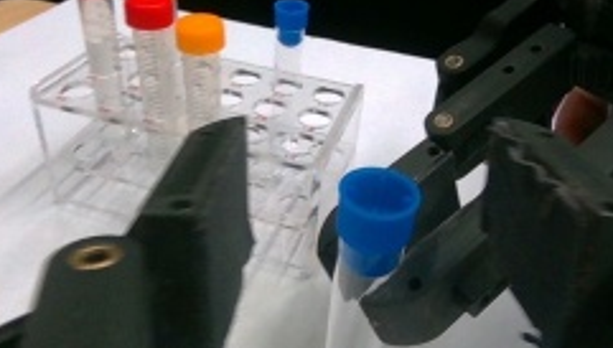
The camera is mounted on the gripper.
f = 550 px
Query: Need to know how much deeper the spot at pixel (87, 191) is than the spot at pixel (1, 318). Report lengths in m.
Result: About 0.067 m.
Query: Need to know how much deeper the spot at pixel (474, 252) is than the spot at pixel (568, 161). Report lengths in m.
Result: About 0.039 m.
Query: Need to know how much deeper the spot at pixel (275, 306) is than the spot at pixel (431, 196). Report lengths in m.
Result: About 0.131 m.
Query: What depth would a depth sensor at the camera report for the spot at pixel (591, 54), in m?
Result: The depth is 0.153 m.
